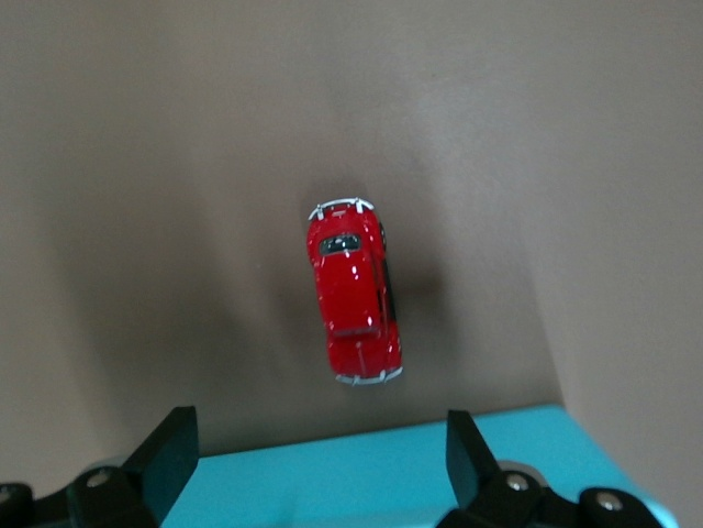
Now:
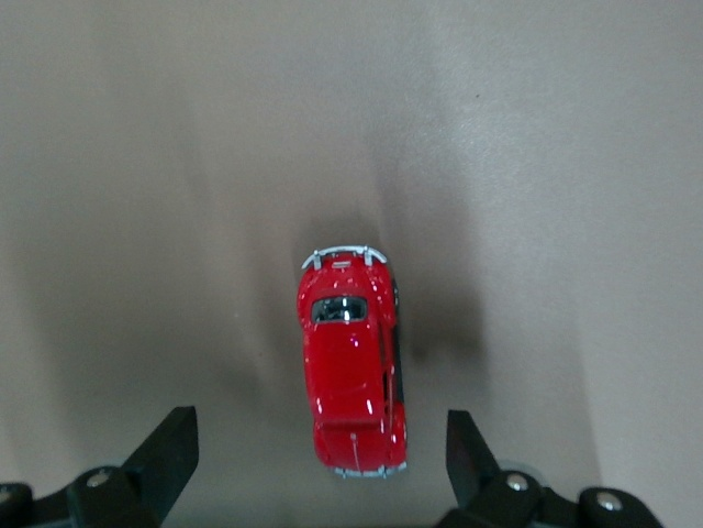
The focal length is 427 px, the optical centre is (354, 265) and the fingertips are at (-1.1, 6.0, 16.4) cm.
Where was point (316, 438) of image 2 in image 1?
[330, 353]
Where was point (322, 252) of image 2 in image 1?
[323, 205]
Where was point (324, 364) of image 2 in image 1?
[332, 288]
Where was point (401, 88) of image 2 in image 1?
[374, 74]
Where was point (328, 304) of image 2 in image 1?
[331, 243]
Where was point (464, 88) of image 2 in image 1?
[422, 70]
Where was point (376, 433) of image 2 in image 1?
[375, 341]
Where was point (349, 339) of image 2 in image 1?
[349, 267]
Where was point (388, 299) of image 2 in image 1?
[377, 238]
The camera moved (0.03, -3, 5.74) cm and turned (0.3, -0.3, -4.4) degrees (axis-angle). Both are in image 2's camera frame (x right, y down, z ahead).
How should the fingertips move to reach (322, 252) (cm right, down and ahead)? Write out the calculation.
Same point in image 1: (323, 205)
Lens distortion: small
Without the rotation = (323, 205) rotated by (-0.3, 0.3, 4.4) degrees = (330, 205)
Shift in y = 205 - 252 = -47 px
Pixels from centre = 205 - 265 = -60 px
Depth = (focal length * move down - pixels from centre * move ahead) / shift = (427 * (-3) - (-60) * 5.74) / (-47) = (-1281 - (-344.4)) / (-47) = -936.6 / (-47) = 19.9 cm
Right of the camera = (x - centre x) * depth / focal length = (322 - 354) * 19.9 / 427 = -1.5 cm
Down from the camera = (y - centre y) * depth / focal length = (252 - 265) * 19.9 / 427 = -0.6 cm
From the fingertips = (right, down, depth) - fingertips = (-1.5, -0.6, 19.9) - (-1.1, 6.0, 16.4) = (-0.4, -6.6, 3.5) cm
Would closing now pinch that exact spot? no
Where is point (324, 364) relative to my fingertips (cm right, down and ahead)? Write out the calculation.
Same point in image 1: (332, 288)
Lens distortion: small
Without the rotation = (332, 288) rotated by (-0.3, 0.3, 4.4) degrees = (332, 289)
Shift in y = 289 - 364 = -75 px
Pixels from centre = 289 - 265 = 24 px
Depth = (focal length * move down - pixels from centre * move ahead) / shift = (427 * (-3) - 24 * 5.74) / (-75) = (-1281 - 137.76) / (-75) = -1418.76 / (-75) = 18.9 cm
Right of the camera = (x - centre x) * depth / focal length = (324 - 354) * 18.9 / 427 = -1.3 cm
Down from the camera = (y - centre y) * depth / focal length = (364 - 265) * 18.9 / 427 = 4.4 cm
From the fingertips = (right, down, depth) - fingertips = (-1.3, 4.4, 18.9) - (-1.1, 6.0, 16.4) = (-0.2, -1.6, 2.5) cm
Would closing now pinch that exact spot? no
